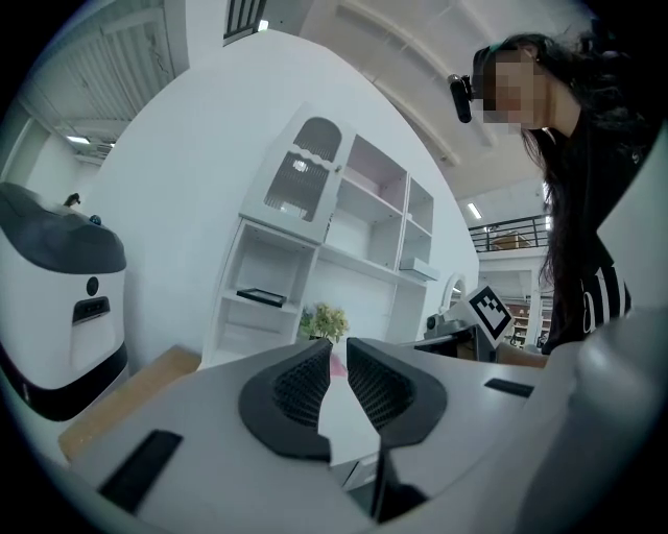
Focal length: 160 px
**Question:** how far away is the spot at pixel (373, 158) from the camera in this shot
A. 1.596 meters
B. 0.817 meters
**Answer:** B. 0.817 meters

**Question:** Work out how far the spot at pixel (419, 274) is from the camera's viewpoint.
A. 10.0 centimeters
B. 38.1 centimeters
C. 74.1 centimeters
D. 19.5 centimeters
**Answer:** C. 74.1 centimeters

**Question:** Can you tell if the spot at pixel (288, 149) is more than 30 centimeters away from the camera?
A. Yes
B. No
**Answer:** A. Yes

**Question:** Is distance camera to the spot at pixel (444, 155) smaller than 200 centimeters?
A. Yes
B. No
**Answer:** B. No

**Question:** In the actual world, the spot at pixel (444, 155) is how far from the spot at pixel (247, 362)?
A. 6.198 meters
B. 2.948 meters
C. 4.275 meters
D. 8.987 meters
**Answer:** A. 6.198 meters

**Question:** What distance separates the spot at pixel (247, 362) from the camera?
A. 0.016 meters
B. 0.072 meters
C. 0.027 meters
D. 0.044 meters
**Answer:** B. 0.072 meters

